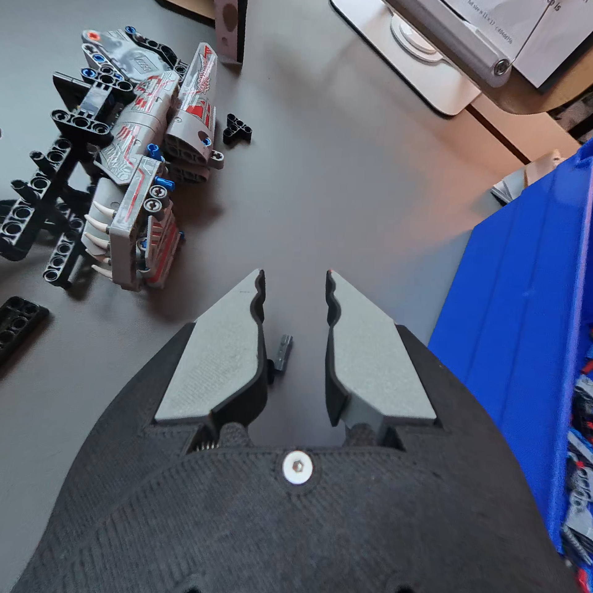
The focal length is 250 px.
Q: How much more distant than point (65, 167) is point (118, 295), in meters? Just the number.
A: 0.032
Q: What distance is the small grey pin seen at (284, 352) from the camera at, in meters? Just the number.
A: 0.166
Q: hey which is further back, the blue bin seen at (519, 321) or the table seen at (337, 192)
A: table
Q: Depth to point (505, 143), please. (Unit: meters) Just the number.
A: 0.346
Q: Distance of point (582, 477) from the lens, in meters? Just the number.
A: 0.203
